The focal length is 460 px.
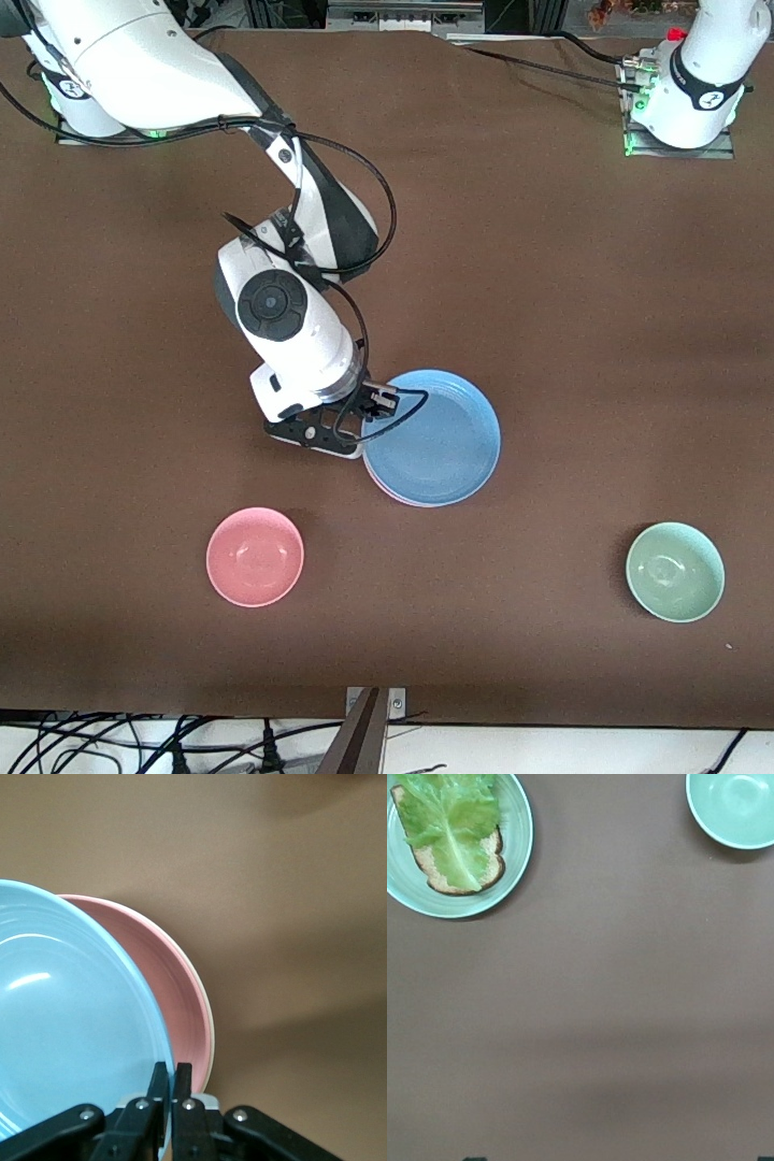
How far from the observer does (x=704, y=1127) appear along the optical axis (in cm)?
55.0

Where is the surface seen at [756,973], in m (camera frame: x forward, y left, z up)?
(0.527, -0.214, -0.006)

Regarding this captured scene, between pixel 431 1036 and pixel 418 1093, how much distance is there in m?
0.078

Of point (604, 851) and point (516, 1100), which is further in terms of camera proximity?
point (516, 1100)

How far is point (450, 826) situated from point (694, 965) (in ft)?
1.045

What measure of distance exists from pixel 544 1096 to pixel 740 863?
0.374 metres

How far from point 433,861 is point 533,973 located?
0.169 metres

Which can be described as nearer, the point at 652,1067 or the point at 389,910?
the point at 652,1067

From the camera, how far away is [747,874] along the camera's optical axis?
0.523 metres

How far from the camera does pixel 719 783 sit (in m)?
0.506

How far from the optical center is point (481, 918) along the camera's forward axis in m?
0.580

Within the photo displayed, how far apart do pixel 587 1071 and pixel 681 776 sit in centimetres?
37.1

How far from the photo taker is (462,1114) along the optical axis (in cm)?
60.1

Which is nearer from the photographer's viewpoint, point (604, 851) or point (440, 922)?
point (604, 851)

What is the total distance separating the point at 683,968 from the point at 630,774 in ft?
0.769

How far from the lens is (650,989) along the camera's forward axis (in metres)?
0.550

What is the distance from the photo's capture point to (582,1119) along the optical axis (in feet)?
1.887

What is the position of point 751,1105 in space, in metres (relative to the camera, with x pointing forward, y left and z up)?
(0.538, -0.214, -0.174)

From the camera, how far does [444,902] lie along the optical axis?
1.890ft

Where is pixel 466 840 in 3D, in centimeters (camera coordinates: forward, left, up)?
(54.4, 12.5, 14.1)

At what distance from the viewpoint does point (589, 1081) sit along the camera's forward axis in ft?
1.870
